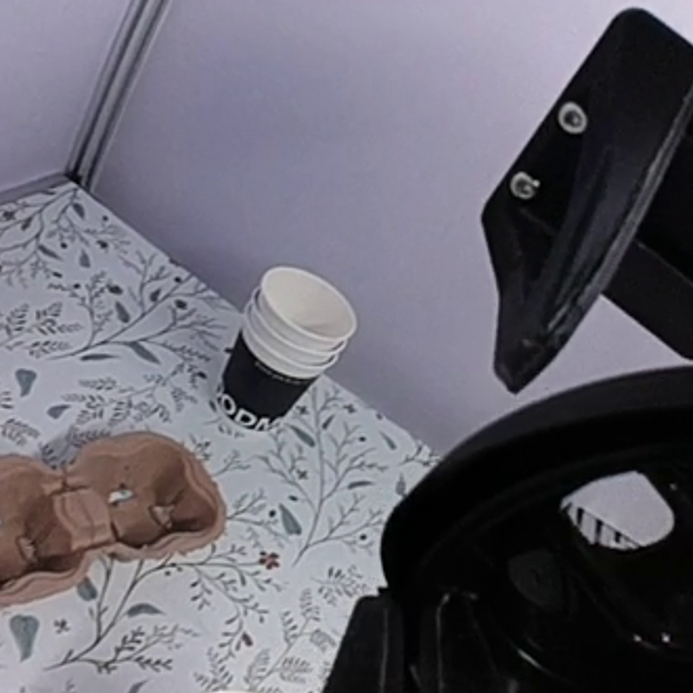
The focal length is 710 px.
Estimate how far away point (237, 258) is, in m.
0.824
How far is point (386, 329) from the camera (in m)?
0.801
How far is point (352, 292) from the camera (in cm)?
79.7
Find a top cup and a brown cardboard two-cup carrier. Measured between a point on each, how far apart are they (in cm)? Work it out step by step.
Top cup: pixel (300, 304), depth ≈ 60.0 cm
Brown cardboard two-cup carrier: pixel (21, 528), depth ≈ 41.8 cm
Gap across the image ≈ 22.7 cm
Depth gap = 60.0 - 41.8 = 18.2 cm
Straight-line distance = √(gap across the image² + depth gap²) = √(22.7² + 18.2²) = 29.1 cm
